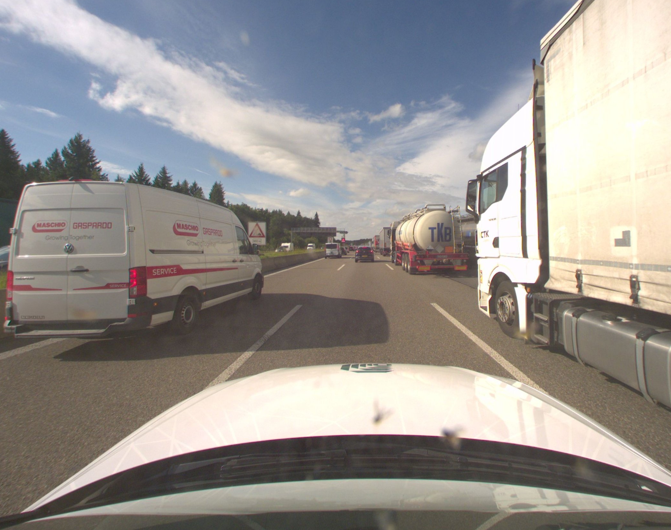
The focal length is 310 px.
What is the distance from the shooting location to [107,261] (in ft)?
14.0

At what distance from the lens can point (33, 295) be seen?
4.15 metres

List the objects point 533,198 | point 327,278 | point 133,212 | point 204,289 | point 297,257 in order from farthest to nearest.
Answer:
point 297,257, point 327,278, point 204,289, point 133,212, point 533,198

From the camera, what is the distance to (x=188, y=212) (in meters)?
6.05

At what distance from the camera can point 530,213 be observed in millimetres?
4079

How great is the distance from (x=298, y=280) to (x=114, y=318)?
33.3 ft

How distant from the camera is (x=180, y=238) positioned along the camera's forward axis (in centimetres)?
575

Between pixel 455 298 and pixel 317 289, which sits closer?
pixel 455 298

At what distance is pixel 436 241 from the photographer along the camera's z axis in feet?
46.4

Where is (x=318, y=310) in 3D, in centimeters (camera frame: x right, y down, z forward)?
(-36, 106, 758)

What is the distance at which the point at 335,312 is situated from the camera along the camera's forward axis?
732 centimetres

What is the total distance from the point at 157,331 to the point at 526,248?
5620mm

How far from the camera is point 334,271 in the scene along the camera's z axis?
62.2ft

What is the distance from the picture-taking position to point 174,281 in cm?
543

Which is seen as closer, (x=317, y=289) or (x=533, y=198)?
(x=533, y=198)

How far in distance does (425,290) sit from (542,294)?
6259 millimetres

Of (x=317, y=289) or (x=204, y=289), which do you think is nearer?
(x=204, y=289)

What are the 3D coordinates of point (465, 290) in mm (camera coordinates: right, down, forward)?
(4309, 818, 9980)

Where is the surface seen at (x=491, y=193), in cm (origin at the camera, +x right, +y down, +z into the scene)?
(305, -136, 572)

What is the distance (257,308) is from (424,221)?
9.29 meters

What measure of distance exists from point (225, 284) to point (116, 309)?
9.84 ft

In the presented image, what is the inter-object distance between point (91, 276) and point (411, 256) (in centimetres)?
1349

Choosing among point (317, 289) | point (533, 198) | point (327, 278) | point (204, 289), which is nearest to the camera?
point (533, 198)
